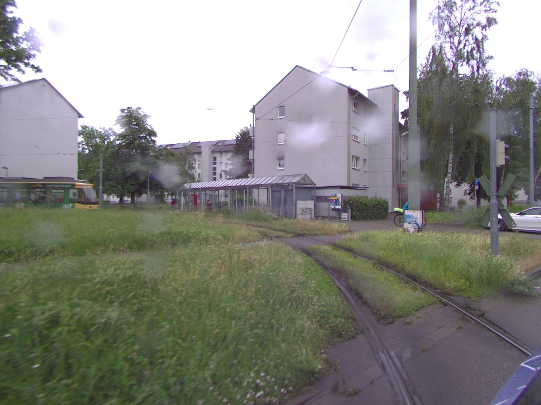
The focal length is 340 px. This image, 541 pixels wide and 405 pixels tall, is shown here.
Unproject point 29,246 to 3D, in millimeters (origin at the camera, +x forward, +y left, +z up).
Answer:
(8109, 5907, -1054)

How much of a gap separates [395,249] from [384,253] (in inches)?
13.8

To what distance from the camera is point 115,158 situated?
4124 centimetres

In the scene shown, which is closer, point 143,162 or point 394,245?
point 394,245

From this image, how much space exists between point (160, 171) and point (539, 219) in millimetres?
35907

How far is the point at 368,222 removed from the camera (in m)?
21.3

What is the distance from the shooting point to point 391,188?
3459 cm

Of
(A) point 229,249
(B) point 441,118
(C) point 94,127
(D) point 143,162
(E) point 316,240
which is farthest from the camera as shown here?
(C) point 94,127

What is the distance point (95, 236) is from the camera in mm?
9736

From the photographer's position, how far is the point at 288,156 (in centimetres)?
3468

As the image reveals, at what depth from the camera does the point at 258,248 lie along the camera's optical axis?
7978 mm

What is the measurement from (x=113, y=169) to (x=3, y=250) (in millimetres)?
34195

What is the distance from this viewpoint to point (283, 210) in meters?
20.4

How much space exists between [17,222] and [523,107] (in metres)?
39.0

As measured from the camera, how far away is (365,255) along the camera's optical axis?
28.1ft

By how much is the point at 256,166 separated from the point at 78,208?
18.3 m

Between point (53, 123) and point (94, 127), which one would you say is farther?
point (94, 127)

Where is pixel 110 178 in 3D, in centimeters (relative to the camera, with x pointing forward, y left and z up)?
(3932, 1897, 281)

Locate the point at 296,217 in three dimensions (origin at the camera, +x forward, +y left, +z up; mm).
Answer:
(19547, -1501, -818)

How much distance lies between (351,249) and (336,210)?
46.8 feet

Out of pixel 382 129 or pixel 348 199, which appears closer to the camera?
pixel 348 199

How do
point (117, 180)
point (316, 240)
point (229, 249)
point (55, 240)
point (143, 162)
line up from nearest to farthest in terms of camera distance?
point (229, 249), point (55, 240), point (316, 240), point (117, 180), point (143, 162)

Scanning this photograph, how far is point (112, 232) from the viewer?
10295 mm
